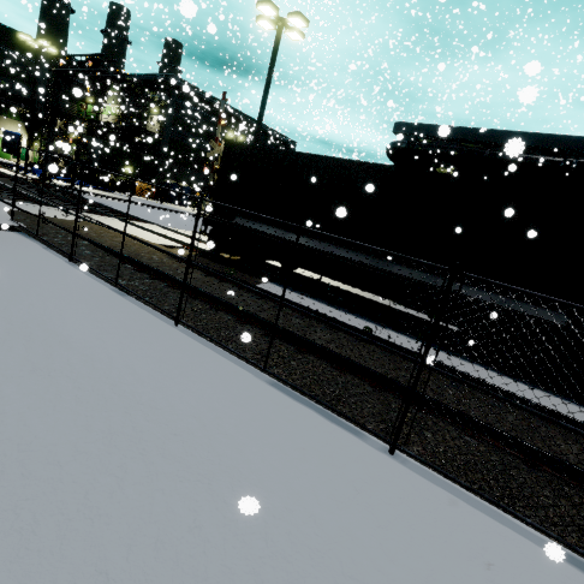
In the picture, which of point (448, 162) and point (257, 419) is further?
point (448, 162)

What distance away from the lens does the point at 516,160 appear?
22342mm

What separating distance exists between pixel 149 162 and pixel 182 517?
52626 millimetres

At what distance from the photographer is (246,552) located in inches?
103

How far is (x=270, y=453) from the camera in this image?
12.2 ft

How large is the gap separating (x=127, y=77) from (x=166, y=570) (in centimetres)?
6057

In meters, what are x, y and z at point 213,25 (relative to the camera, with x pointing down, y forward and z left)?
(-5.10, 7.72, 1.48)

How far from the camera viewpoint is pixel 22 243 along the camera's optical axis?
9.82 metres

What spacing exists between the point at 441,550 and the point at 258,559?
4.95 ft

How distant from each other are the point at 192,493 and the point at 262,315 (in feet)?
17.4

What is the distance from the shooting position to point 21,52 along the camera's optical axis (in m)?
50.2

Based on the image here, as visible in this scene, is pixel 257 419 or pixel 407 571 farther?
pixel 257 419

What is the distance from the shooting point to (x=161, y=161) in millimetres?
50459

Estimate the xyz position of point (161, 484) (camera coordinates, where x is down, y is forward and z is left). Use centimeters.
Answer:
(155, 308, 103)

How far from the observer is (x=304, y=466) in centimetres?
365

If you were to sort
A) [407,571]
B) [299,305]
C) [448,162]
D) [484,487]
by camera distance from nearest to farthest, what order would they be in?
[407,571]
[484,487]
[299,305]
[448,162]

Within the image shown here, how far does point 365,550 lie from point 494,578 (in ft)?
3.43

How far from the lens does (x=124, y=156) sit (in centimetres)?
4708

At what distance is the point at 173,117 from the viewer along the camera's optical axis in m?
50.1

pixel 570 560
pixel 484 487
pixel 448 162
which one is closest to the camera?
pixel 570 560

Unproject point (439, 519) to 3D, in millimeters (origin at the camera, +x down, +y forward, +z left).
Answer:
(2071, 3335, -1344)

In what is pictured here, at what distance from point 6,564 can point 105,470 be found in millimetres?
808

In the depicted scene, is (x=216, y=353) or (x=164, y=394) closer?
(x=164, y=394)
